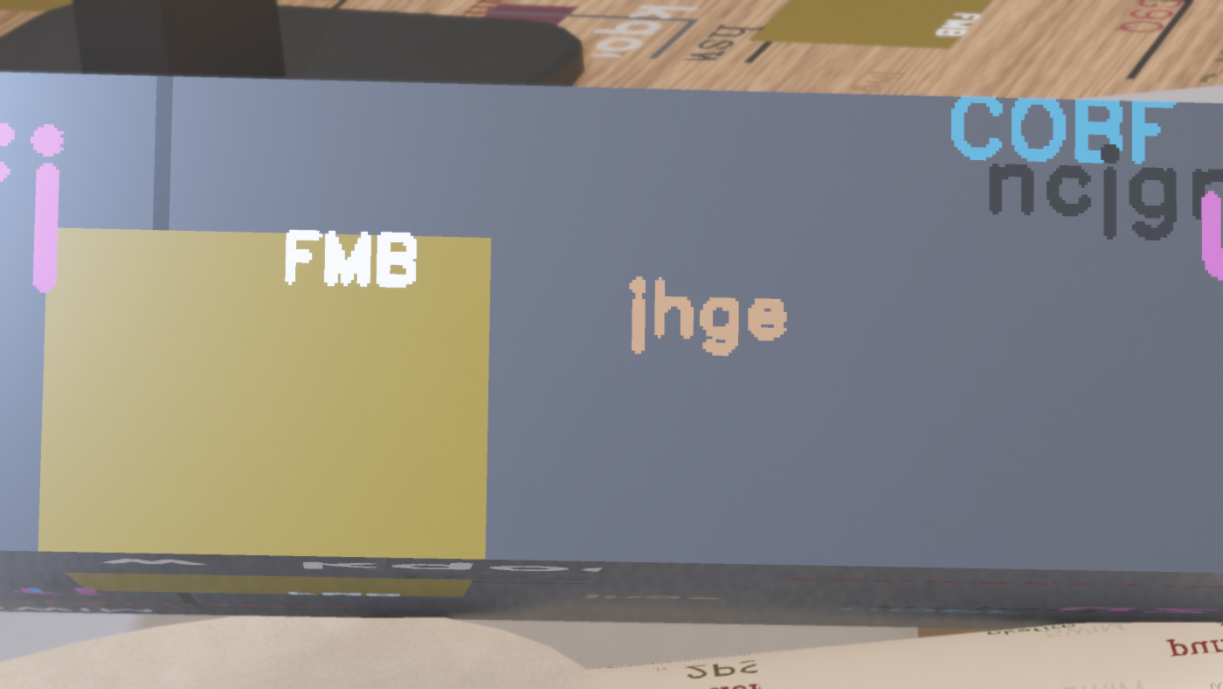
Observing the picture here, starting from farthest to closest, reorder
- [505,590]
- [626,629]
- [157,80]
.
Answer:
[626,629] > [505,590] > [157,80]

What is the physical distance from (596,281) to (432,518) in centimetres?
3.4

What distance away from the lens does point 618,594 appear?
1.836 ft

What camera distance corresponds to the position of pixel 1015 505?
1.600 ft

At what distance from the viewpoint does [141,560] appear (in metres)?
0.497

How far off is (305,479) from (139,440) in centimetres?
2.0

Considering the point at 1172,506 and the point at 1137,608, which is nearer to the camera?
the point at 1172,506

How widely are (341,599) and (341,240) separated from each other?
11.2 cm

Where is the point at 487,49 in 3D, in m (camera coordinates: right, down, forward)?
(-0.033, -0.078, 1.087)

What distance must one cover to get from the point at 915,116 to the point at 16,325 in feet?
0.362

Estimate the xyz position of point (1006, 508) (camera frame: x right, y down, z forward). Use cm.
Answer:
(4.7, 2.0, 48.8)

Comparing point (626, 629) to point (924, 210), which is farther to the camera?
point (626, 629)

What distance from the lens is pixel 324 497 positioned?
1.583 feet

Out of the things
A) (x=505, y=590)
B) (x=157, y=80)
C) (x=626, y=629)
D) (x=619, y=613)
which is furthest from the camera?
(x=626, y=629)

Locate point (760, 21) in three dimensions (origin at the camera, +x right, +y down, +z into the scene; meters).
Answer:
(0.041, -0.089, 1.122)

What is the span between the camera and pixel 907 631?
763 mm

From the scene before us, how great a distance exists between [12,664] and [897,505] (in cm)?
21.3

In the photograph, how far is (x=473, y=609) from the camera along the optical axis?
613mm

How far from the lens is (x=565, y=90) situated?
1.607 ft

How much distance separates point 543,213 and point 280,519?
0.048 meters

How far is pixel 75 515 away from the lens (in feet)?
1.576

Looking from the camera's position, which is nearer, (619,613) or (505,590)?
(505,590)

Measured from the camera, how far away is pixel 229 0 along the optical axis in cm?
102.0
